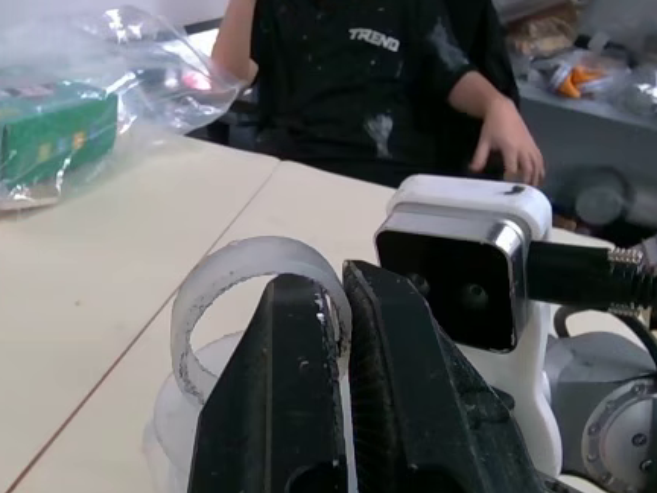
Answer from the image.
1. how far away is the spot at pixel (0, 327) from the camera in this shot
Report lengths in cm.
37.4 cm
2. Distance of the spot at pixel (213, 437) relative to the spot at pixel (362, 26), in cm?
108.3 cm
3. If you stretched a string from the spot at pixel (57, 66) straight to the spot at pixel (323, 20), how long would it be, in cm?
58.3 cm
